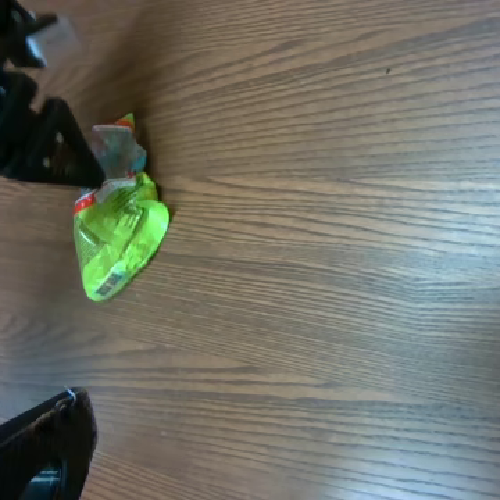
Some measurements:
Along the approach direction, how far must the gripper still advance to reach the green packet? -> 0.306 m
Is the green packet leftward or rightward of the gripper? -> left
